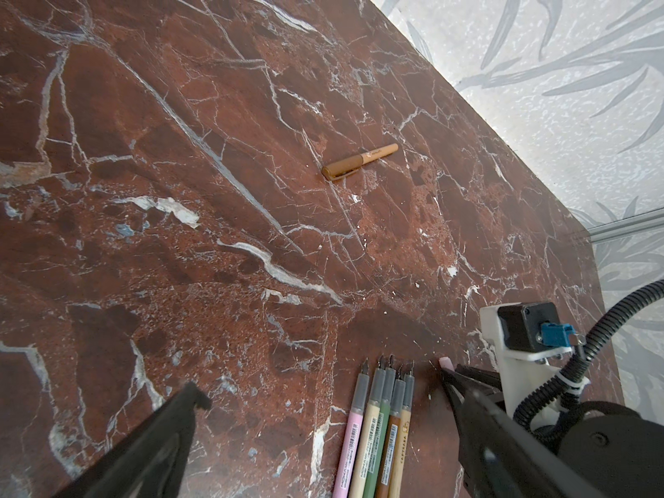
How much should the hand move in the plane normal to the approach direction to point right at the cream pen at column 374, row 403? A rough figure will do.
Go 4 cm to the right and 14 cm down.
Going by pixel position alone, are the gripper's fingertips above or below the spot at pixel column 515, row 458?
The gripper's fingertips appear above the spot at pixel column 515, row 458 in the 2D image.
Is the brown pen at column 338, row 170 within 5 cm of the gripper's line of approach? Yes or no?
Yes.
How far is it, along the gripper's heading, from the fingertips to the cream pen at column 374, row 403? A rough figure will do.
10 cm.
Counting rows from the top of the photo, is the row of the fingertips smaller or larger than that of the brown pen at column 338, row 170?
The row number is larger for the fingertips.
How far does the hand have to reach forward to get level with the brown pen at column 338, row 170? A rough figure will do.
25 cm along the approach axis.
